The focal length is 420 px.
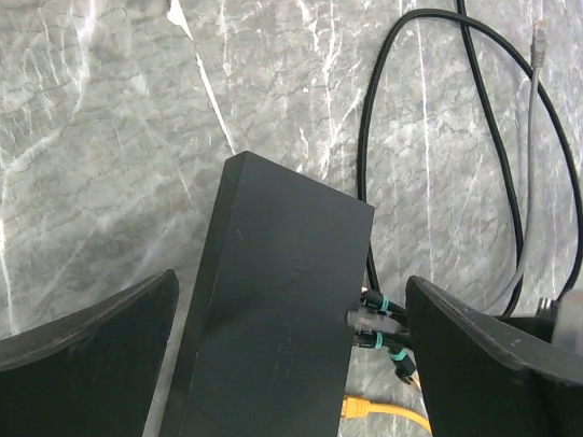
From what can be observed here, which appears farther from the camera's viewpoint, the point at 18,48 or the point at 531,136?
the point at 531,136

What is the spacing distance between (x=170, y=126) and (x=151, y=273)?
0.080 m

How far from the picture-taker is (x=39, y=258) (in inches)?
7.58

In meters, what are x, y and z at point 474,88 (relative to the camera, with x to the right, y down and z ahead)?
(0.177, -0.125, 0.404)

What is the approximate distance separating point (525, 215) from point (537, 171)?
60mm

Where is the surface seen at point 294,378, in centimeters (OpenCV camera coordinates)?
(0.2, 8.9, 23.1)

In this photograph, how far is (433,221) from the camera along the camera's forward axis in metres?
0.350

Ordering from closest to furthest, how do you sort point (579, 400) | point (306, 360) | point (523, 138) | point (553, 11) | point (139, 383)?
point (579, 400) < point (139, 383) < point (306, 360) < point (523, 138) < point (553, 11)

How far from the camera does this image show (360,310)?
269mm

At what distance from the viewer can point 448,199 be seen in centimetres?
36.4

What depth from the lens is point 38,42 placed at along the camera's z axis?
0.201 metres

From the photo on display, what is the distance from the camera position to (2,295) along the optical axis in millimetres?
183

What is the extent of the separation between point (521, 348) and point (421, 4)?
14.27 inches

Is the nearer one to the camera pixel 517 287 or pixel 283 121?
pixel 283 121

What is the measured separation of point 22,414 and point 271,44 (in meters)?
0.252

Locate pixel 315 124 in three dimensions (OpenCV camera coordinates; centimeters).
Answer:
(1.6, -6.4, 28.8)

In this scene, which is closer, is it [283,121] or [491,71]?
[283,121]

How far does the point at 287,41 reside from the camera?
0.925ft

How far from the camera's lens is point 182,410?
0.196 metres

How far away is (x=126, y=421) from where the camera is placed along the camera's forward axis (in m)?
0.111

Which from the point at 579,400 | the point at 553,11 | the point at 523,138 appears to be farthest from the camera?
the point at 553,11

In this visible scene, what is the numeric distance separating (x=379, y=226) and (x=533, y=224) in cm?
23.8

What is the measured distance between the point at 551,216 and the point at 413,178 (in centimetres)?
24.1
